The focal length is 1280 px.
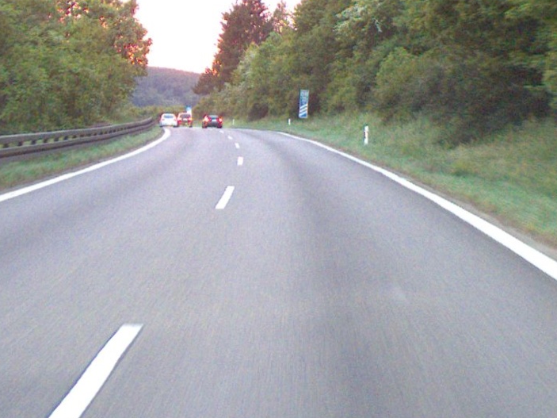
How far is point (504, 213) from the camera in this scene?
19.6 m

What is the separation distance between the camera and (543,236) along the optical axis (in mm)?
16142

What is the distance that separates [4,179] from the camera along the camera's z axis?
26.8 m

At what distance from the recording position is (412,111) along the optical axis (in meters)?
59.1

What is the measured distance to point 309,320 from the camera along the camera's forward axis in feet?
31.6

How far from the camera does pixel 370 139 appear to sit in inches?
2093

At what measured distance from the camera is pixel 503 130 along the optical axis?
39999mm

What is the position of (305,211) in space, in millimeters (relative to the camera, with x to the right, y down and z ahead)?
(426, 31, 19956)

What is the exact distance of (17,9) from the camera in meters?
62.9

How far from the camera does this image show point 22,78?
56.2 m

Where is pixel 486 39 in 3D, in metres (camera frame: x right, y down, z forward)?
(6.70, -5.19, 40.66)
